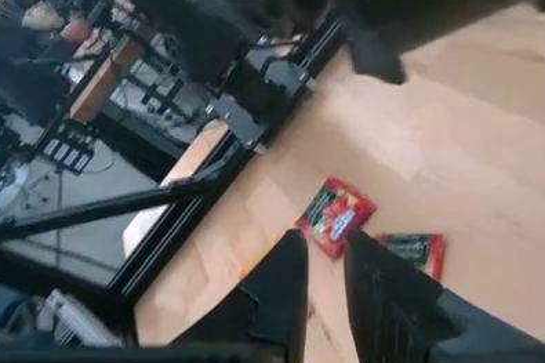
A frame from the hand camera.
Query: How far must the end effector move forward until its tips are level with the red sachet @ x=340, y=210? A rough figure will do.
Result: 30 cm
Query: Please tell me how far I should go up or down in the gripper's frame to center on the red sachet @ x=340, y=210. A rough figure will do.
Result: 13 cm down
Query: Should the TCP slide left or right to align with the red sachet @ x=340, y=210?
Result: right
